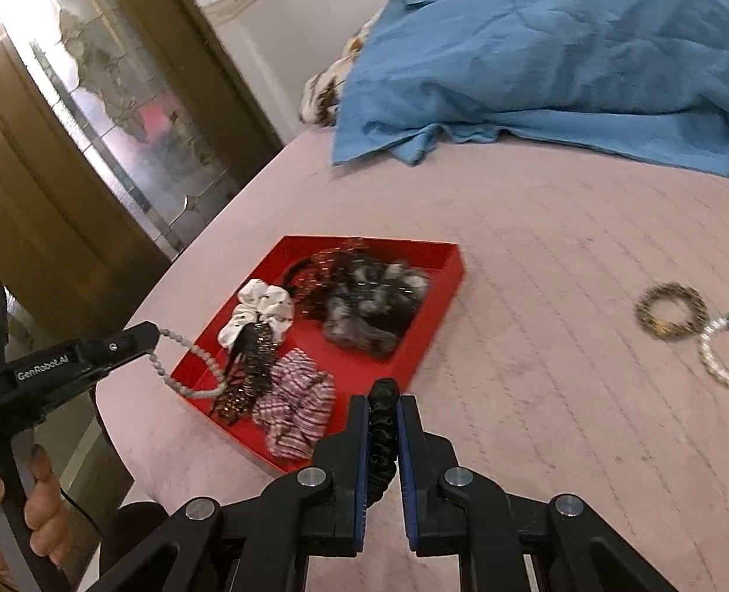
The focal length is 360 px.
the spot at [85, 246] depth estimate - 31 inches.
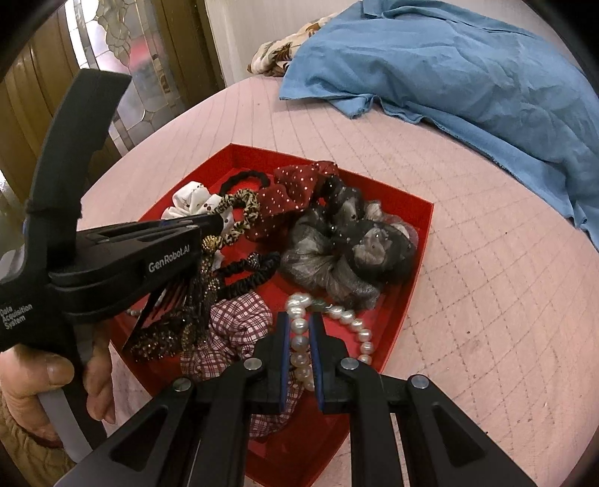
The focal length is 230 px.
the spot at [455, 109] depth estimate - 11 inches.
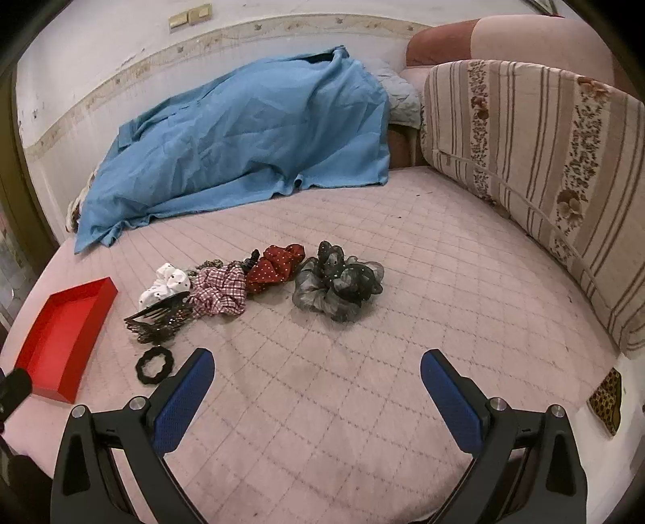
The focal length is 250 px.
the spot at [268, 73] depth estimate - 20 inches.
